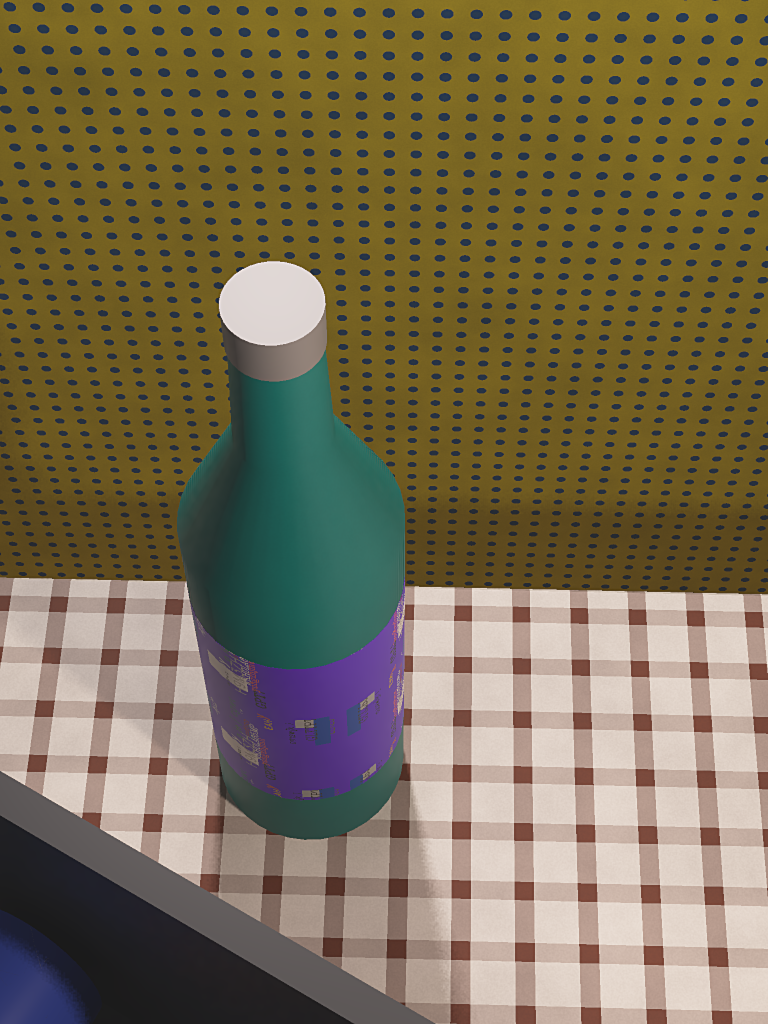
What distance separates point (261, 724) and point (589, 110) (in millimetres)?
440

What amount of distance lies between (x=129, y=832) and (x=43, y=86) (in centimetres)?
41.4

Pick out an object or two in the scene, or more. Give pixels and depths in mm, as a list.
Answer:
- bottle (295, 575): 608 mm

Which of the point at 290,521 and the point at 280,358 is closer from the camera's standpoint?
the point at 280,358

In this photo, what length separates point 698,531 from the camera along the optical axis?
1.340 m

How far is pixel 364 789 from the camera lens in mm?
751

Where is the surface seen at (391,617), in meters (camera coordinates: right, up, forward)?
(0.003, -0.036, 0.658)

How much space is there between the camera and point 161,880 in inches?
23.13

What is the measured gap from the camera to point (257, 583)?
0.611 metres

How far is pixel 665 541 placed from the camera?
1353 millimetres

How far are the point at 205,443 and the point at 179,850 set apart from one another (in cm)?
52.4

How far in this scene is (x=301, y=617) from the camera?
618mm

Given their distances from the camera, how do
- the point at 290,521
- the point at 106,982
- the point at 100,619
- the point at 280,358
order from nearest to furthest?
the point at 280,358 → the point at 290,521 → the point at 106,982 → the point at 100,619

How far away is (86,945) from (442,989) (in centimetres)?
14.7

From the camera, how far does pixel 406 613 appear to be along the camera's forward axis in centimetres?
83.0

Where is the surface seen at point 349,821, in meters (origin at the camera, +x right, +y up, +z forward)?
(-0.014, -0.124, 0.769)

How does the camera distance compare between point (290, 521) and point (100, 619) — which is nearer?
point (290, 521)

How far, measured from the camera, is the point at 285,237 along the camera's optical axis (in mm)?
1084
